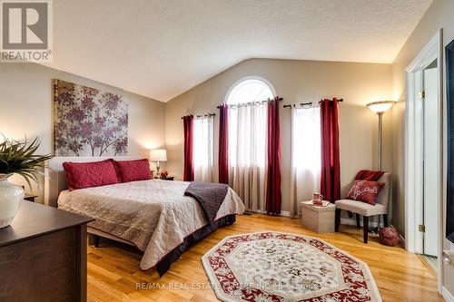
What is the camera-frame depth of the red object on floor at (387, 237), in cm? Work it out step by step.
Edges: (378, 236), (399, 236)
Actual size parallel to the image plane ≈ 26.6 cm
Size in pixels = 399 - 378 = 21 px
Focal length ≈ 210 px
Depth = focal length × actual size / size in pixels = 210 × 26.6 / 21 = 266.0 cm
